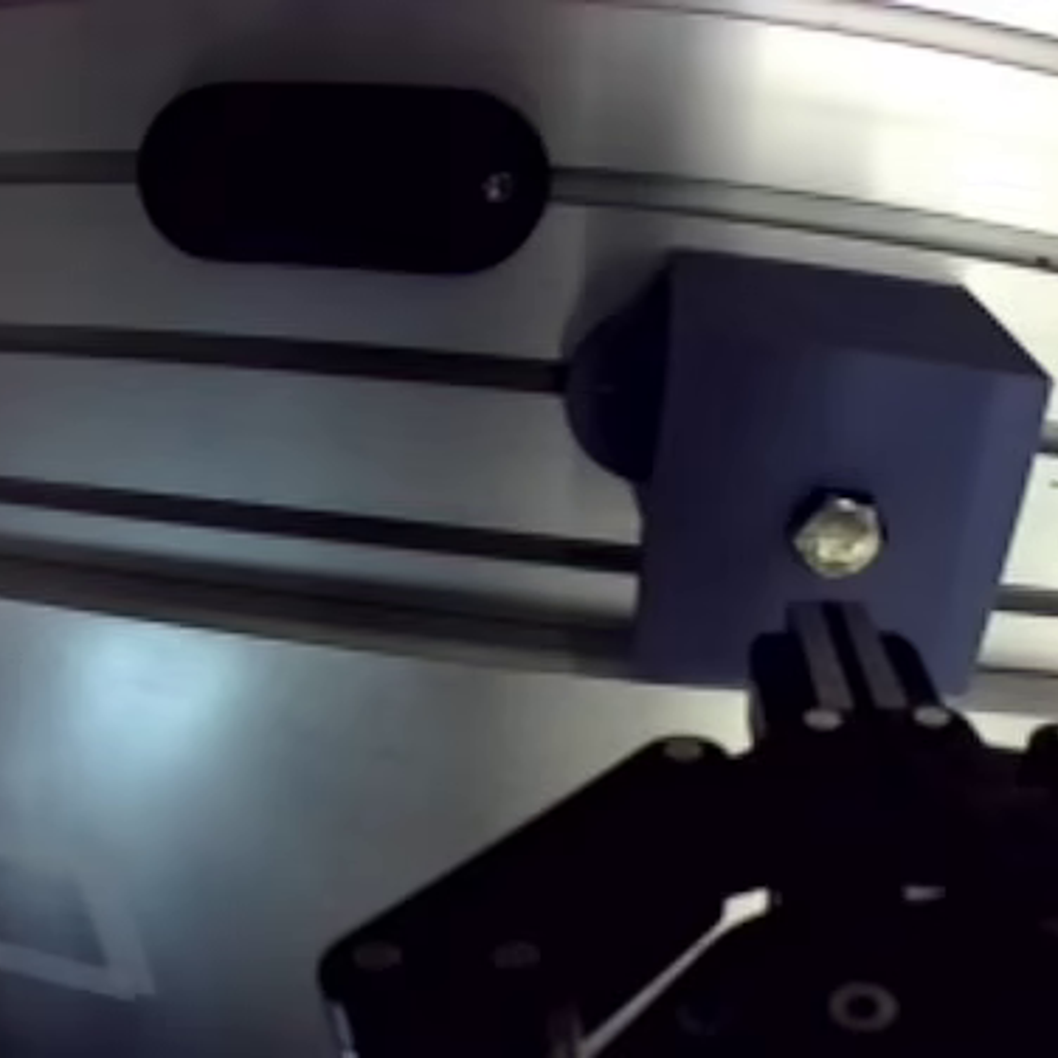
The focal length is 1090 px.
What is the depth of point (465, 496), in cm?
28.7
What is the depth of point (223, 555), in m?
0.30
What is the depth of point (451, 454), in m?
0.28
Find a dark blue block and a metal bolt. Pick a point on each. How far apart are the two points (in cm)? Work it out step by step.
Dark blue block: pixel (783, 384), depth ≈ 19.6 cm
Metal bolt: pixel (842, 530), depth ≈ 20.7 cm
Gap across the image ≈ 3.0 cm
Depth gap = 20.7 − 19.6 = 1.1 cm
Straight-line distance = √(gap across the image² + depth gap²) = √(3.0² + 1.1²) = 3.2 cm
